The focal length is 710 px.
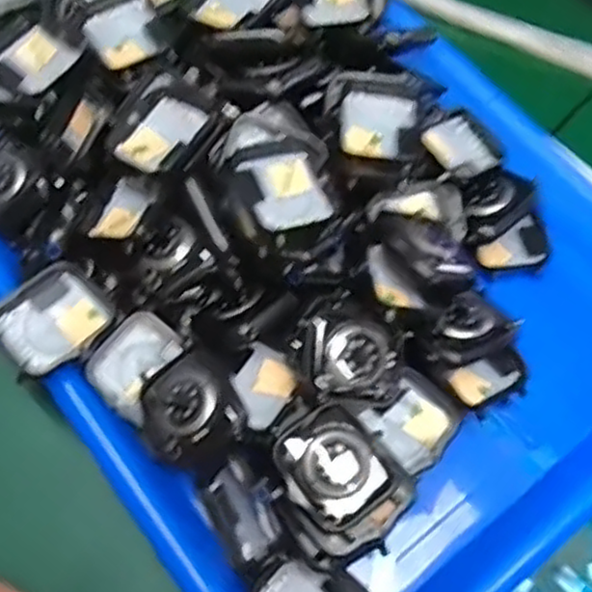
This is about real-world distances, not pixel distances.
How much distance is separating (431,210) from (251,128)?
0.293 feet

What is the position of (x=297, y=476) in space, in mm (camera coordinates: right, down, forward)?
(1, 67, 265)

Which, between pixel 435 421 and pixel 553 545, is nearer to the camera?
pixel 553 545

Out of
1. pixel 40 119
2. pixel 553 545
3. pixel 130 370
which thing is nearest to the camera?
pixel 553 545

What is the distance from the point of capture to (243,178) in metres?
0.298

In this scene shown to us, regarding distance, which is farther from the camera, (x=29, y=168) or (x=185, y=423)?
(x=29, y=168)

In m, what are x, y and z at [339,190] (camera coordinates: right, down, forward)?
(0.018, -0.044, 0.293)

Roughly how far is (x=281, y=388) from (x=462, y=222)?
0.111 metres

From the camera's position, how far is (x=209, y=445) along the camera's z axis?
0.891 ft

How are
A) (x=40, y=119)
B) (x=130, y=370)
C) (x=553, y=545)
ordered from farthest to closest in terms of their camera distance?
(x=40, y=119) > (x=130, y=370) > (x=553, y=545)

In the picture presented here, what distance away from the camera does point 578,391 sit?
12.52 inches

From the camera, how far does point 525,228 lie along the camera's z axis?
34.7 centimetres

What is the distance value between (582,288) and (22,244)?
0.855 ft

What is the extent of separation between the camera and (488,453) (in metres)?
0.311

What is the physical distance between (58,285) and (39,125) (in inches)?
3.33

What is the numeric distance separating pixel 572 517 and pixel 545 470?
0.033m

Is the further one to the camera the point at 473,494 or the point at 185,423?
the point at 473,494

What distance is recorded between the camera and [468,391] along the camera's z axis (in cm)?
29.6

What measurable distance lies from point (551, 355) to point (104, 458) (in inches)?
7.90

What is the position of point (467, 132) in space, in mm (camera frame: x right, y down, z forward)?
(85, -81, 351)

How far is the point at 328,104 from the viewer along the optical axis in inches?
12.58

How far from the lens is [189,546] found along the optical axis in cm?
28.1

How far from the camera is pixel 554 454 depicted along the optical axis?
0.309 m
